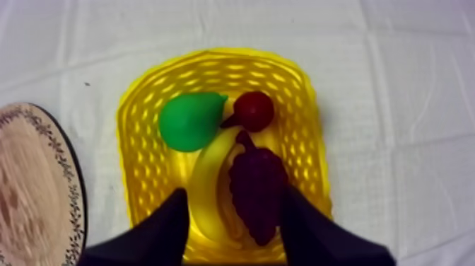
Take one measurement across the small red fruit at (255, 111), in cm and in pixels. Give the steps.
True size ≈ 4.4 cm
Opposite edges: (233, 108), (273, 114)
Apparent size = √((273 − 233)² + (114 − 108)²) = 40 px
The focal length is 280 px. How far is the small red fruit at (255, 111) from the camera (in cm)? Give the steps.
Depth = focal length × true size ÷ apparent size = 280 × 4.4 ÷ 40 = 30.8 cm
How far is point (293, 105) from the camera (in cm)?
28.2
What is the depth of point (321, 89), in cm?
34.2
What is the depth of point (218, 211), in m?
0.30
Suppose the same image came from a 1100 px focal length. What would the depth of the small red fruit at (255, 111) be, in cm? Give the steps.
Depth = focal length × true size ÷ apparent size = 1100 × 4.4 ÷ 40 = 121.0 cm
